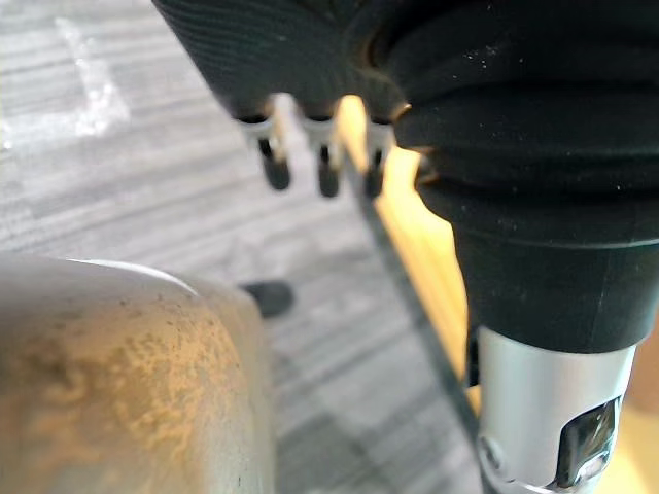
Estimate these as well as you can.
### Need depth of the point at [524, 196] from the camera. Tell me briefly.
Roughly 0.049 metres.

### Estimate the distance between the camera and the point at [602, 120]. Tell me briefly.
Estimated at 0.042 metres.

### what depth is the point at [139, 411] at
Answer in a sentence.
That's 0.078 metres.

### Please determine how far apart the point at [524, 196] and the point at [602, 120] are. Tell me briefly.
Estimated: 0.013 metres.

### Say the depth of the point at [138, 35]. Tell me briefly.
Approximately 0.576 metres.

